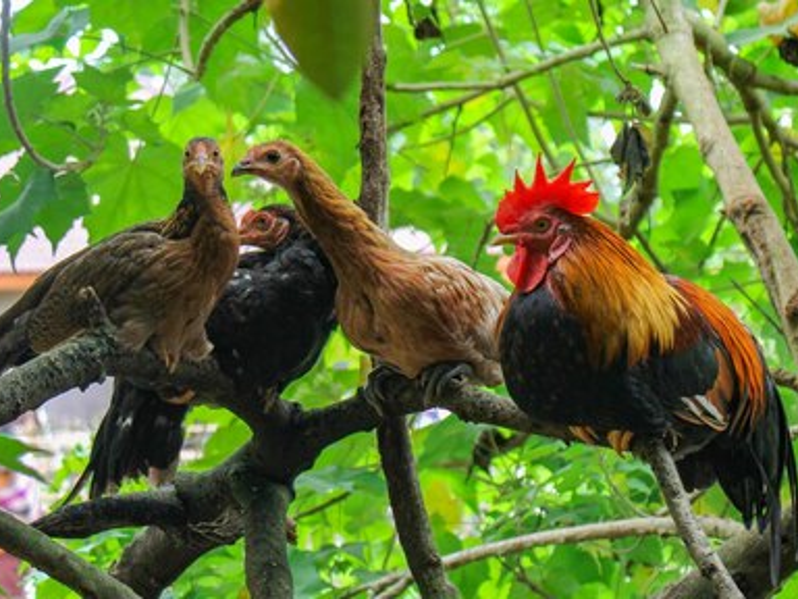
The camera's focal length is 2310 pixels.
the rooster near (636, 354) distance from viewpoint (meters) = 1.9
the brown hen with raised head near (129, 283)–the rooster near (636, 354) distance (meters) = 0.5
